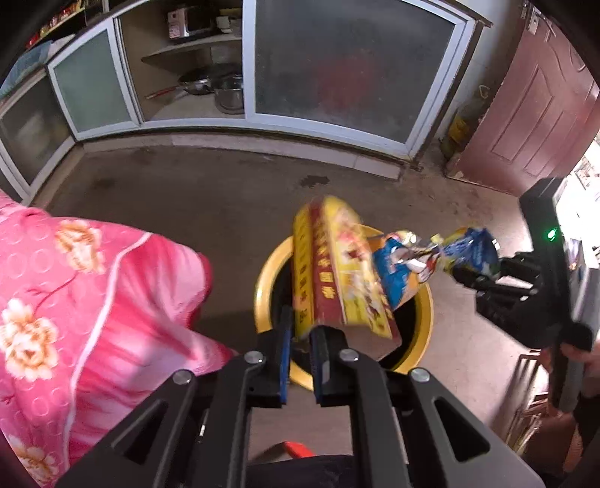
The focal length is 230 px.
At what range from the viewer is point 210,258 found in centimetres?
62.4

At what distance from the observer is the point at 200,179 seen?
2.498ft

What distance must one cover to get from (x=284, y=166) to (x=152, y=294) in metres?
0.724

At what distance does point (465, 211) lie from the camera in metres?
0.815

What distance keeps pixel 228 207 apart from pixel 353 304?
2.225 feet

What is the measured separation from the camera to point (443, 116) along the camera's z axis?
0.512 metres

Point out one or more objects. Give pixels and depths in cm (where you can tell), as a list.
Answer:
- reddish door (533, 113)
- yellow-rimmed trash bin (266, 270): 32.8 cm
- bag (431, 259)
- pink floral sleeve (74, 300)

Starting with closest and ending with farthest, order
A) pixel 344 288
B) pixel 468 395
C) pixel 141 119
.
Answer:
pixel 344 288 → pixel 468 395 → pixel 141 119

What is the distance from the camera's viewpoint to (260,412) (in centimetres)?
45.1

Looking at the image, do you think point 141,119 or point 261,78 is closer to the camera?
point 261,78

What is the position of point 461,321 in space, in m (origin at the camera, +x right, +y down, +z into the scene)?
(0.522, 0.215, 0.590)

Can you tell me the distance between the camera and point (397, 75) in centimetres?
47.1

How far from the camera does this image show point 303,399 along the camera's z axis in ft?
1.559

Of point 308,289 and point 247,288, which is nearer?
point 308,289

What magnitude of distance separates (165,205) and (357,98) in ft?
2.396

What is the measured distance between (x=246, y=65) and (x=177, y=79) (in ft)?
1.995

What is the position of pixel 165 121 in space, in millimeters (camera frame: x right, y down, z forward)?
(-561, -559, 724)

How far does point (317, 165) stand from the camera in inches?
32.73
